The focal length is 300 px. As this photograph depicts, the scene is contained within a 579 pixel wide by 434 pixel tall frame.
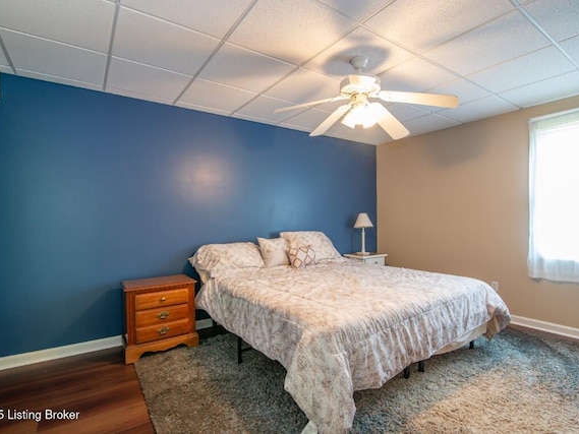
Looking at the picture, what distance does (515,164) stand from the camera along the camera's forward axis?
336cm

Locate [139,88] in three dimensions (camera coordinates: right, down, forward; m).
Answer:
(-1.40, -1.20, 2.80)

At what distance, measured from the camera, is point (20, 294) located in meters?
2.51

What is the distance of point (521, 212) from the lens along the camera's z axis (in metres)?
3.33

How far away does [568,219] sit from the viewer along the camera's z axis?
2.99m

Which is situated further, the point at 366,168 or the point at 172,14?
the point at 366,168

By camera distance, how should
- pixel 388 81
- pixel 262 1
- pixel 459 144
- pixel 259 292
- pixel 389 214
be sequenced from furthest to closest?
pixel 389 214, pixel 459 144, pixel 388 81, pixel 259 292, pixel 262 1

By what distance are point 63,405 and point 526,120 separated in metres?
4.88

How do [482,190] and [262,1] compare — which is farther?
[482,190]

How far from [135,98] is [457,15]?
9.30 ft

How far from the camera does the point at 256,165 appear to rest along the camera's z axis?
3746 mm

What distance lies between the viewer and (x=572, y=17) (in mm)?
1821

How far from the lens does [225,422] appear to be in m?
1.75

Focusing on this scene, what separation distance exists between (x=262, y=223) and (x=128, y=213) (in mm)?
1493

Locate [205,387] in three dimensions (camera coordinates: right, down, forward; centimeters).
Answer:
(-60, 122, 212)

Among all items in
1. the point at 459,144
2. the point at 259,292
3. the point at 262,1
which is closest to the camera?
the point at 262,1

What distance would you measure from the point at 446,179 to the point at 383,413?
125 inches

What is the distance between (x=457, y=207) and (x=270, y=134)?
2.63 metres

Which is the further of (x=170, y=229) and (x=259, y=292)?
(x=170, y=229)

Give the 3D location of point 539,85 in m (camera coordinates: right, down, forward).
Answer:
(2.32, -1.22, 2.74)

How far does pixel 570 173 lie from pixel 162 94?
13.6 ft

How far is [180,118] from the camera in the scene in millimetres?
3240

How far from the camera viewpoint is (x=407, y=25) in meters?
1.89
